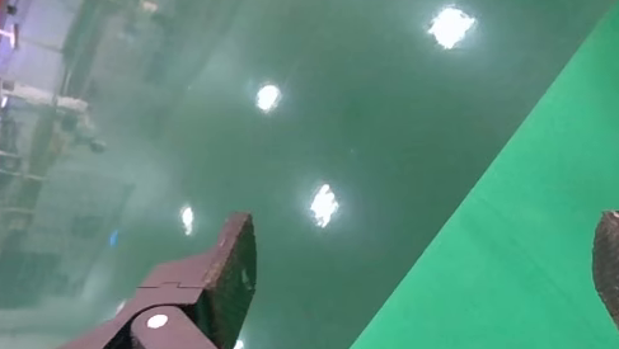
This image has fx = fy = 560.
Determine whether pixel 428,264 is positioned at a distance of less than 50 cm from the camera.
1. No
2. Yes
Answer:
2. Yes
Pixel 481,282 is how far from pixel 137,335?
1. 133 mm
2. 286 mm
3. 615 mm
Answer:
2. 286 mm
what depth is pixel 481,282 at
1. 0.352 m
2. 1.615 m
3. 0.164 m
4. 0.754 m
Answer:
1. 0.352 m
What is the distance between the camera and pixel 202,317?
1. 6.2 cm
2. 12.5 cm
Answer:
2. 12.5 cm
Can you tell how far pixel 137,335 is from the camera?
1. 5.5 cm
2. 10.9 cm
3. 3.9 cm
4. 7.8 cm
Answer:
2. 10.9 cm
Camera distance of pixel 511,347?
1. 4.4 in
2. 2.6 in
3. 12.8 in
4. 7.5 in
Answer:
3. 12.8 in
